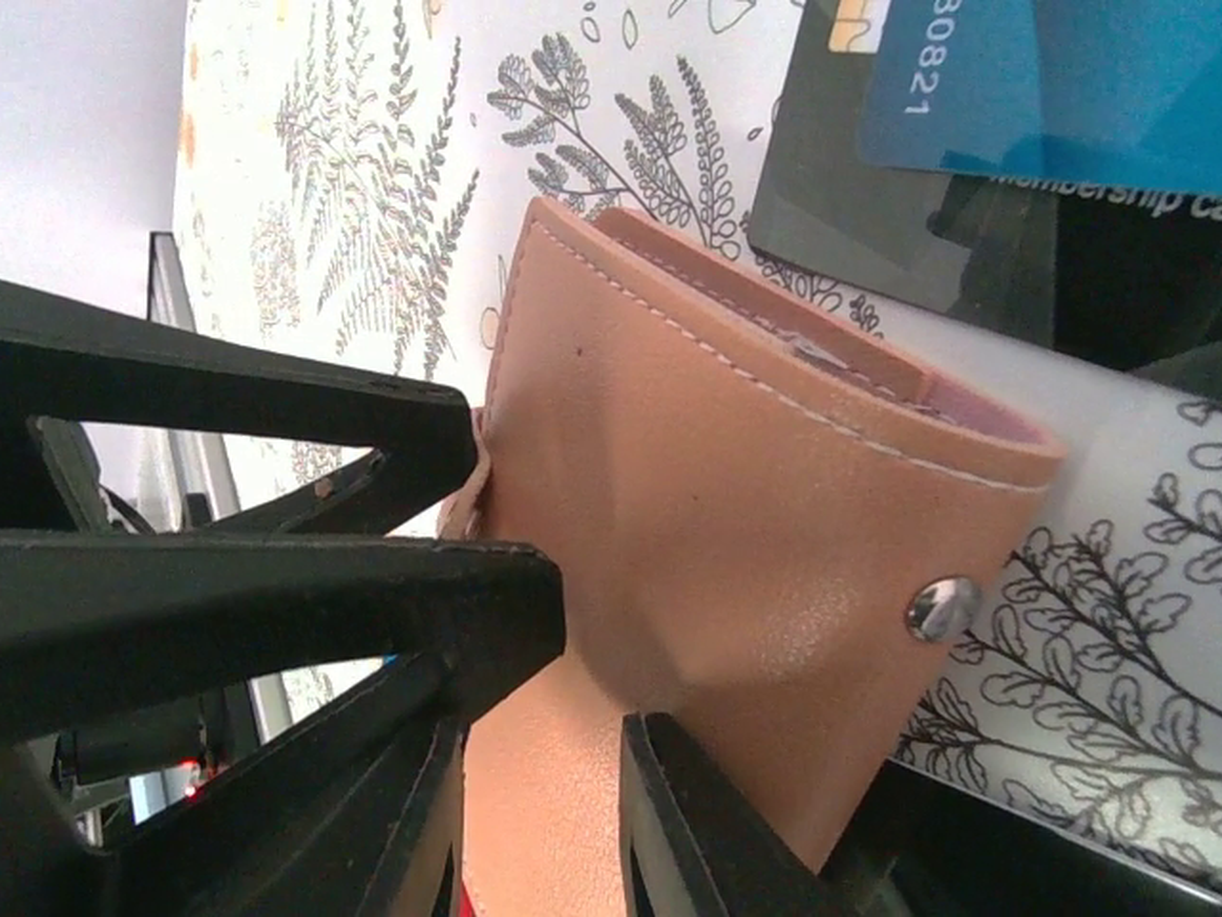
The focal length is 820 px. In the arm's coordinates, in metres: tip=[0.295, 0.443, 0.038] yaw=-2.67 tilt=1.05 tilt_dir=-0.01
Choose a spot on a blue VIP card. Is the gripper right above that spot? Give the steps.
Blue VIP card: at (1131, 94)
Spot straight below the gripper: (552, 757)
Error right in the image ~ 0.049 m
Error up in the image ~ 0.063 m
Image right, in the arm's axes = (cos(yaw), sin(yaw)) = (cos(-2.67), sin(-2.67)) = (-0.891, -0.454)
Image up, in the arm's axes = (-sin(yaw), cos(yaw)) = (0.454, -0.891)
Move = error right * image right + error up * image up = 0.049 * (-0.891, -0.454) + 0.063 * (0.454, -0.891) = (-0.015, -0.078) m
New position = tip + move = (0.295, 0.443) + (-0.015, -0.078) = (0.280, 0.365) m
Distance to move = sqrt((-0.015)**2 + (-0.078)**2) = 0.079 m
Lined up (within 0.02 m)? 0.079 >= 0.02, so no
